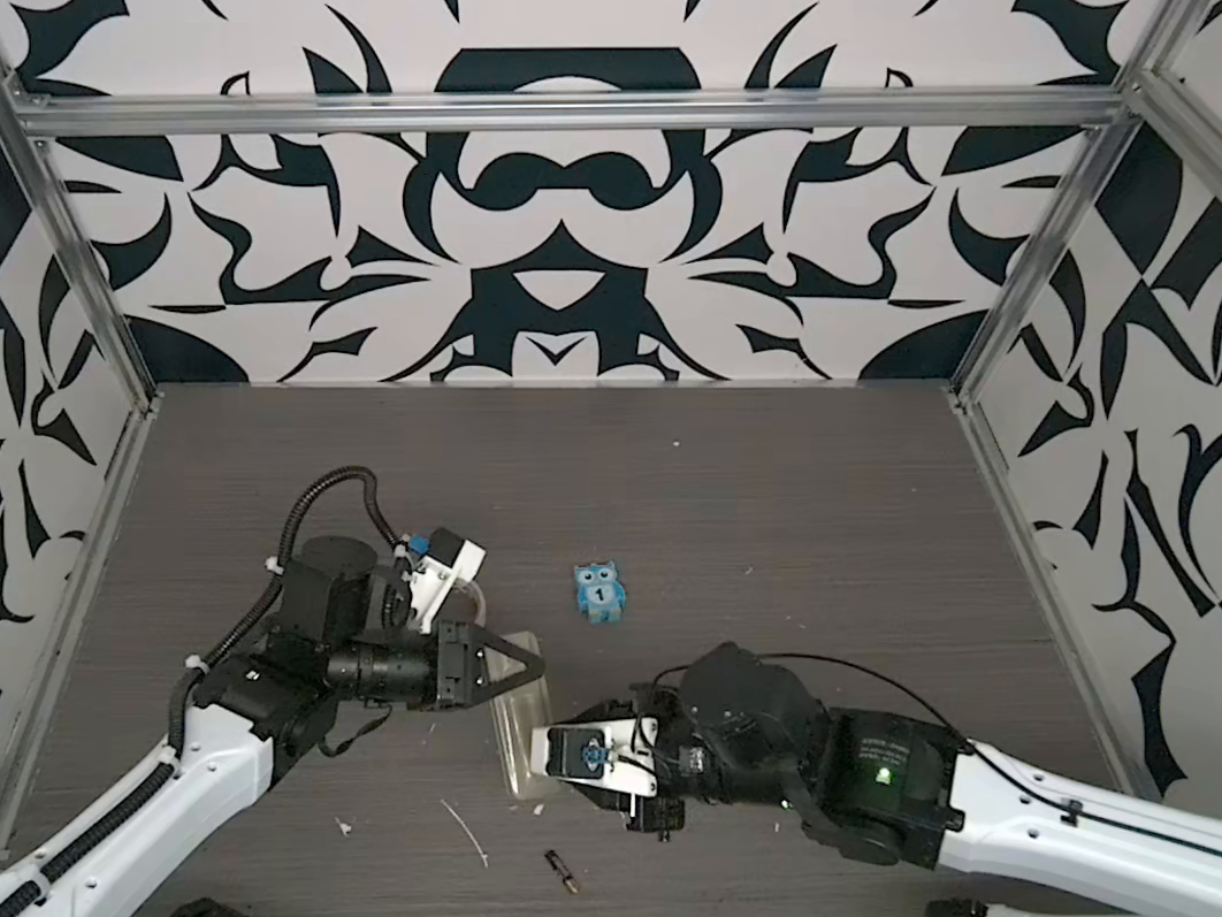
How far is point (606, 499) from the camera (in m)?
1.11
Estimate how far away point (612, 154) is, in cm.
100.9
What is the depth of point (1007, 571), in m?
1.06
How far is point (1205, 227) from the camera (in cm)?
86.0
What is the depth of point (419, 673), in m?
0.68
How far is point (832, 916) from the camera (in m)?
0.81
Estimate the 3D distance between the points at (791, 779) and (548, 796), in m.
0.40
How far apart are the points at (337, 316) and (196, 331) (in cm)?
20.6
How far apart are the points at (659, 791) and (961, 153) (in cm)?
82.8
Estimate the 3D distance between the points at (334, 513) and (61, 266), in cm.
68.7
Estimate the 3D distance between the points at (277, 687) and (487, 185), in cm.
67.9
